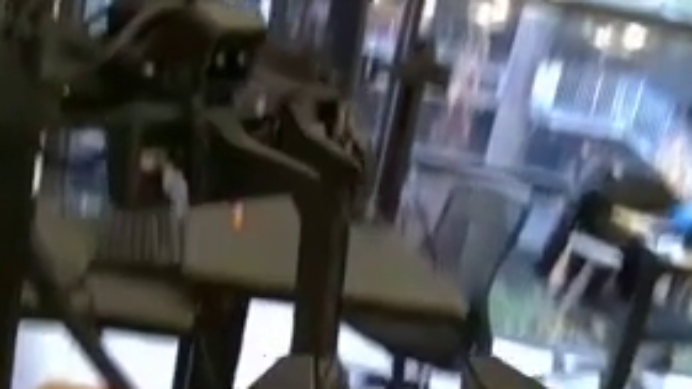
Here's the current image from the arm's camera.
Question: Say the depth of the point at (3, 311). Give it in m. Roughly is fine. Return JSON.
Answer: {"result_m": 0.83}

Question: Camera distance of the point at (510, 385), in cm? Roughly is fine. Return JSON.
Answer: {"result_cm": 9}

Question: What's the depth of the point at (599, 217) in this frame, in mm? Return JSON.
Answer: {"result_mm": 3470}

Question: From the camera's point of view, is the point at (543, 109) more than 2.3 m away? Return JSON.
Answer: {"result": true}

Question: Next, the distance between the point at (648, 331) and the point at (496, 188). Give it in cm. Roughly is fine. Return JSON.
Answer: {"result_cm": 91}

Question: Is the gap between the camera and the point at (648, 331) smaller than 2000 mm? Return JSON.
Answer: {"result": false}

